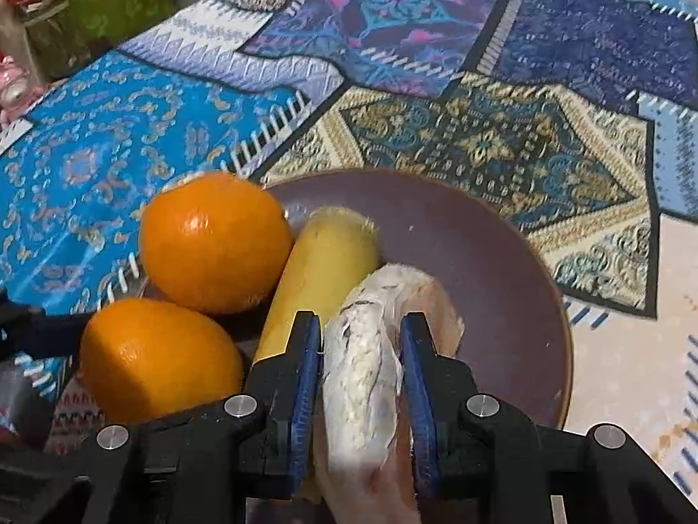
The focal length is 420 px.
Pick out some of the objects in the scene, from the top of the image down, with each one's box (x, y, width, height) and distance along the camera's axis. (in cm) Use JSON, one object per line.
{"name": "orange fruit", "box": [139, 172, 155, 143], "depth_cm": 15.2}
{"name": "yellow banana", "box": [254, 207, 125, 156], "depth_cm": 16.5}

